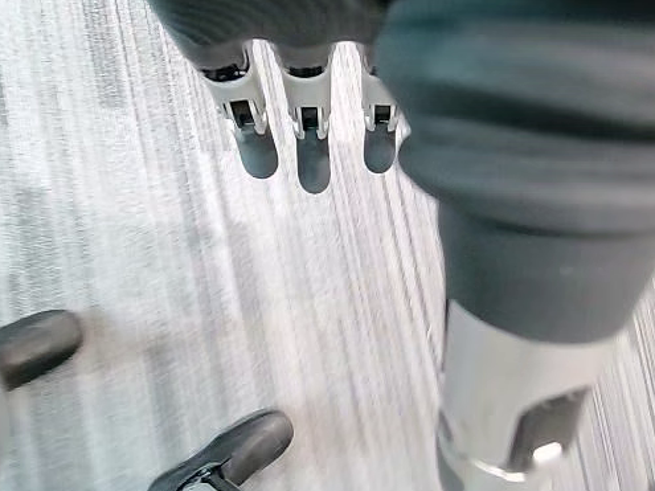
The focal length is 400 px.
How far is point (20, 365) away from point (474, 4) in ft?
1.777

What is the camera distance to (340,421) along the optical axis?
607 millimetres

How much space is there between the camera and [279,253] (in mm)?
597

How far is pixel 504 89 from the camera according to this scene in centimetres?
4.8

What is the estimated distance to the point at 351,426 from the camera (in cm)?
61.1

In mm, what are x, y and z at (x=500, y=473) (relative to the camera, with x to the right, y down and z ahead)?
(37, 48, 85)

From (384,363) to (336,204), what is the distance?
26.7 cm

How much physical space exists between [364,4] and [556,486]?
96.4 centimetres

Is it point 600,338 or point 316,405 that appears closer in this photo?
point 600,338

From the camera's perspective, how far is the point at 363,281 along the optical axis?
64.3cm

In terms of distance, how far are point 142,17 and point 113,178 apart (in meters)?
0.232

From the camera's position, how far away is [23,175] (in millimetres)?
500

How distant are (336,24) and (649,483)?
1.227 m

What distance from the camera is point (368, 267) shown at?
0.649m

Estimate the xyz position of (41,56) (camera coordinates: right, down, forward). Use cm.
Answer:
(-36.3, -24.1, 51.8)

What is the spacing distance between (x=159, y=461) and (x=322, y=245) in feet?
1.166

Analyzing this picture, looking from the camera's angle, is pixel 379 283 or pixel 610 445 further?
pixel 610 445

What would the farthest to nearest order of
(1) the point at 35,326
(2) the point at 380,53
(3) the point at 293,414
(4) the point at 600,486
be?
(4) the point at 600,486 → (3) the point at 293,414 → (1) the point at 35,326 → (2) the point at 380,53

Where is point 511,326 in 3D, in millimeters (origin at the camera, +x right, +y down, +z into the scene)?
(31, 13, 65)

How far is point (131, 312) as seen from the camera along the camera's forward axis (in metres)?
0.522

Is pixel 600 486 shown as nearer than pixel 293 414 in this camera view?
No

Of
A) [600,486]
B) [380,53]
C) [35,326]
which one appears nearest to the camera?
[380,53]

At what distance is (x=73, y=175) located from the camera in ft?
1.691
